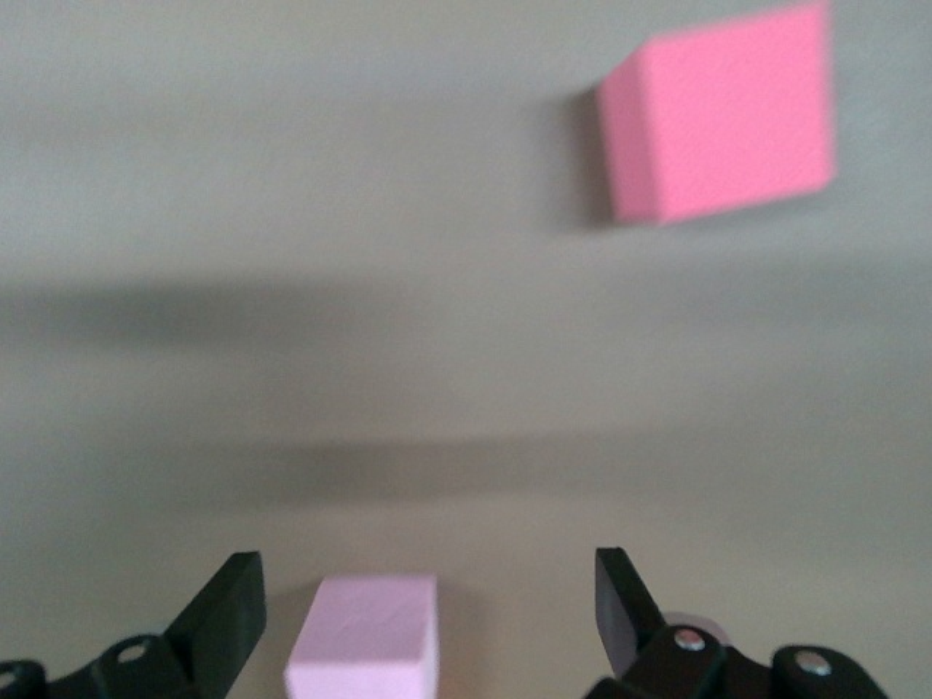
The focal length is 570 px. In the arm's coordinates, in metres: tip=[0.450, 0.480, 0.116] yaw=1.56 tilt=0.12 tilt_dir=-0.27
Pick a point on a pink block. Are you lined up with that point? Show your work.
Pink block: at (717, 117)
Going straight down, the gripper lands at: (451, 420)
Offset right in the picture ≈ 0.095 m
Offset up in the picture ≈ 0.128 m
Picture right, in the arm's axes = (cos(yaw), sin(yaw)) = (cos(1.56), sin(1.56)) = (0.011, 1.000)
Picture up, in the arm's axes = (-sin(yaw), cos(yaw)) = (-1.000, 0.011)
Move = offset right × picture right + offset up × picture up = 0.095 × (0.011, 1.000) + 0.128 × (-1.000, 0.011) = (-0.127, 0.096) m
New position = tip + move = (0.450, 0.480) + (-0.127, 0.096) = (0.323, 0.576) m
Distance to move = √((-0.127)² + 0.096²) = 0.159 m
Lined up (within 0.02 m)? 0.159 ≥ 0.02, so no
